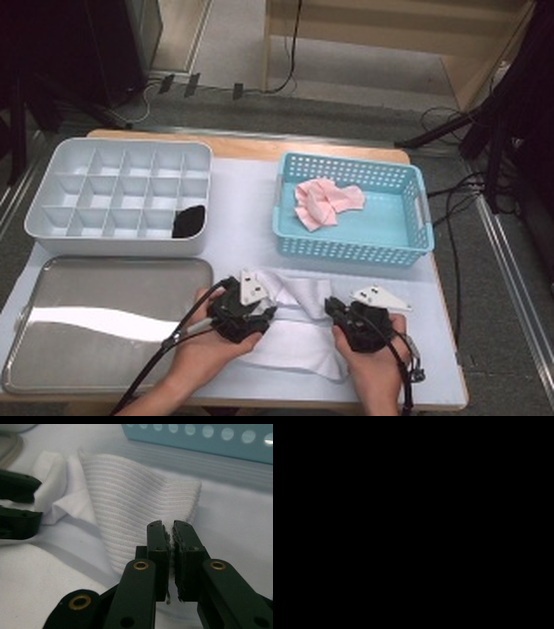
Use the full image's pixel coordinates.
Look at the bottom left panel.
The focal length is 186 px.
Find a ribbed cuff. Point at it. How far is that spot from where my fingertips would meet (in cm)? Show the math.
Where the fingertips would meet: at (167, 537), depth ~ 11.2 cm
Ribbed cuff: at (130, 501), depth ~ 10.0 cm
Ahead = object depth - fingertip depth = 10.0 - 11.2 = -1.2 cm
Right of the fingertips ~ -2.1 cm
Down from the fingertips ~ -2.0 cm
Straight-line distance = sqrt(ahead**2 + right**2 + down**2) = sqrt((-1.2)**2 + (-2.1)**2 + (-2.0)**2) = 3.1 cm
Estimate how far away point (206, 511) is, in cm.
13.3
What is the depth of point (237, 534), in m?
0.12
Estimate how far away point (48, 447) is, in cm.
21.5
